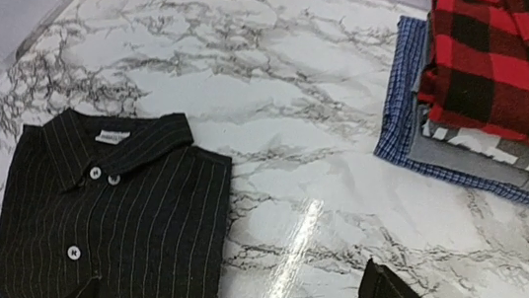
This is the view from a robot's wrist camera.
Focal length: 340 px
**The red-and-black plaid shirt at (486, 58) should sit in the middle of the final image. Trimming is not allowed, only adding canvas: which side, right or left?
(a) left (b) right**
b

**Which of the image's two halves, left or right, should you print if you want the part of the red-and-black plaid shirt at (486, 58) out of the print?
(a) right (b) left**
b

